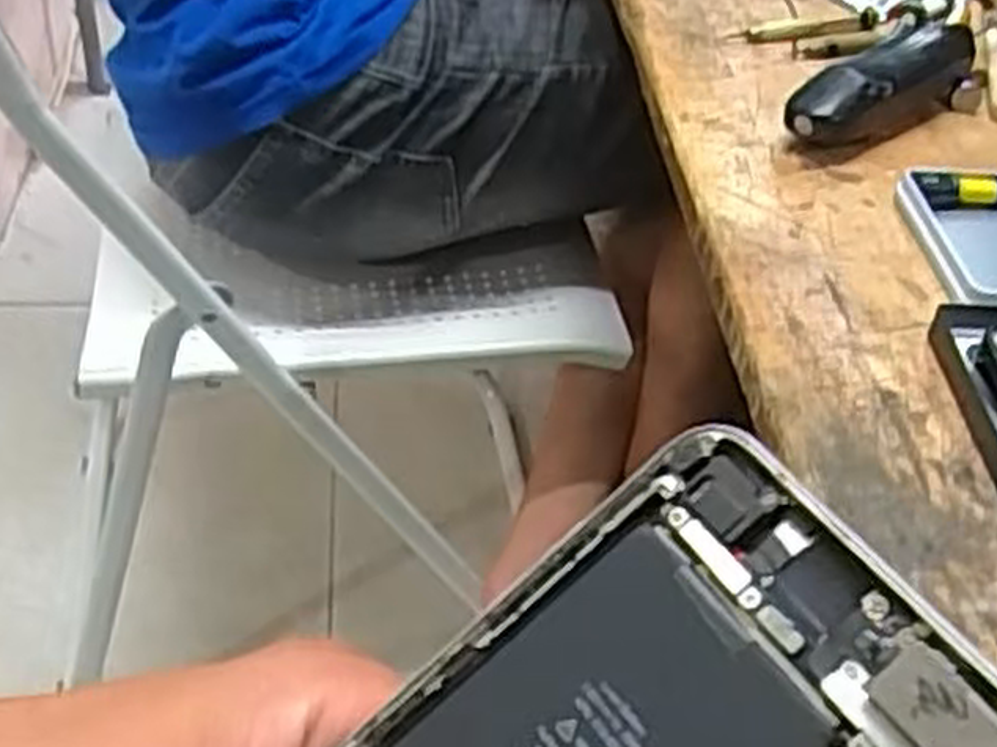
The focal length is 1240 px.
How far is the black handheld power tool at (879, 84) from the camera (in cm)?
64.0
